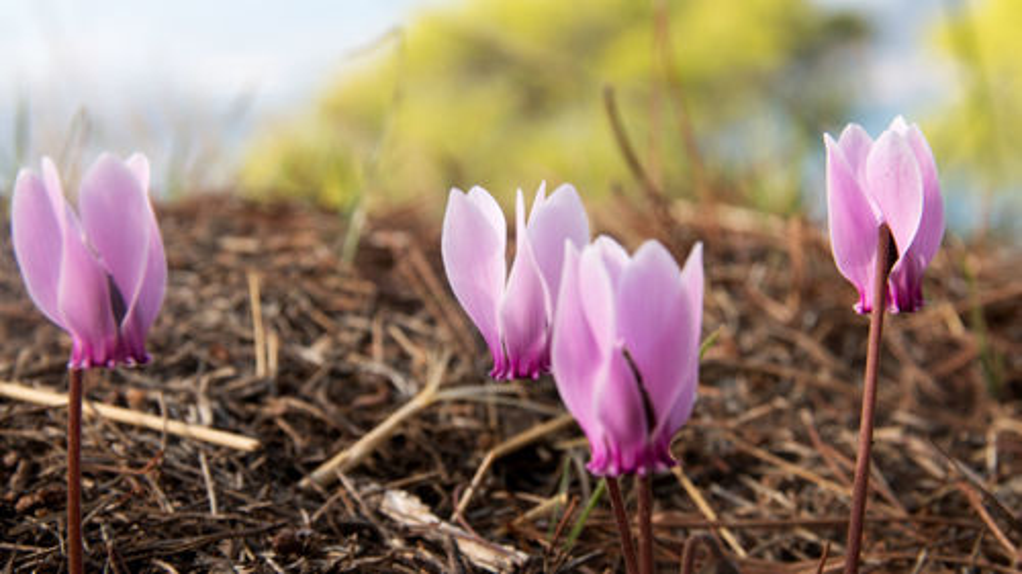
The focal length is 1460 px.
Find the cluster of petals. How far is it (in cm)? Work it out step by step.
Position in the image: (628, 350)
Opposite edges: (618, 244), (628, 472)
Size in pixels = sqrt((628 - 618)**2 + (472 - 244)**2) = 228 px
Real size ~ 2.3 cm
Depth = focal length * real size / size in pixels = 1460 * 2.3 / 228 = 14.7 cm
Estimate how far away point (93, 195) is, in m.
0.154
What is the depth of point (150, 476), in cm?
21.2
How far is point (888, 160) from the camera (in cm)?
15.7
